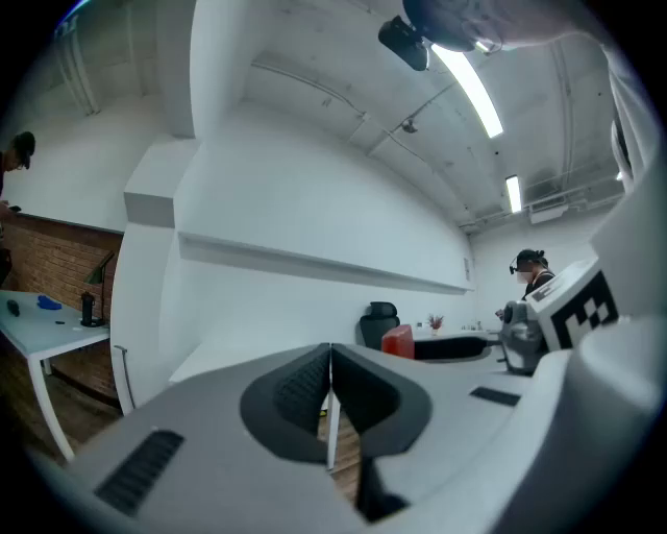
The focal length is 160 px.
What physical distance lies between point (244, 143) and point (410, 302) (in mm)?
2377

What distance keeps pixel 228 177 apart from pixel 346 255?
3.524 ft

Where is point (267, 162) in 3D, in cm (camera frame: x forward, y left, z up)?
(107.1, 53.0, 83.9)

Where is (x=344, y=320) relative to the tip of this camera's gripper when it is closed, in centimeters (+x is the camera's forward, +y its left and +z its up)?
(122.3, -8.7, -42.0)

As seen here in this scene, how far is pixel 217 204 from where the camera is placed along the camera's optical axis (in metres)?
0.852

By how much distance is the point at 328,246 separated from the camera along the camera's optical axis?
122.1 cm

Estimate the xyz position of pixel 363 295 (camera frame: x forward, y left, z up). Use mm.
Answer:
(1480, -284, -279)

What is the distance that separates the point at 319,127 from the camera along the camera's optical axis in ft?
4.729

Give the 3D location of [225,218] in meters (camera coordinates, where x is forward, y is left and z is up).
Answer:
(0.872, 0.693, 0.310)

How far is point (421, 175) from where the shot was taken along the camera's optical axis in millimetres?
2051

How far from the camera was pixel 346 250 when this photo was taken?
1.301 meters

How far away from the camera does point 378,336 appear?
131.5cm

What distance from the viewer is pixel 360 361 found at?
79mm

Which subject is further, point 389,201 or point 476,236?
point 476,236

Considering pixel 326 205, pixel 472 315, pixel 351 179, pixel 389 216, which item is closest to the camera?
pixel 326 205

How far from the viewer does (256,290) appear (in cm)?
103.6

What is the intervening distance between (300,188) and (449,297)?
2.922m

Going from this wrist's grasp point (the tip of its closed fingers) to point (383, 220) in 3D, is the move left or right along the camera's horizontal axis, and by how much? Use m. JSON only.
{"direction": "right", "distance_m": 0.530}

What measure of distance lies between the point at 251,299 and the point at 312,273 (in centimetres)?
50.0

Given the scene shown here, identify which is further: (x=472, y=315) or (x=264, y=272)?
(x=472, y=315)

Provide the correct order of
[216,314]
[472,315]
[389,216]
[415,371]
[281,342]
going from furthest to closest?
[472,315]
[389,216]
[281,342]
[216,314]
[415,371]

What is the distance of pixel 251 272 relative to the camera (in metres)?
1.038

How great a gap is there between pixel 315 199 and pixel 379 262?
82.3 cm

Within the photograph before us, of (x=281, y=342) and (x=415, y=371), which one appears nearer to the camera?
(x=415, y=371)

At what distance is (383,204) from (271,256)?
4.367ft

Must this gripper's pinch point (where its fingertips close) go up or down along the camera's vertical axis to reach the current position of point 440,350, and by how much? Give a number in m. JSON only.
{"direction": "down", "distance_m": 0.046}

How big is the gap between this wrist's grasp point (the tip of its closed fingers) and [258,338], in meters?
1.113
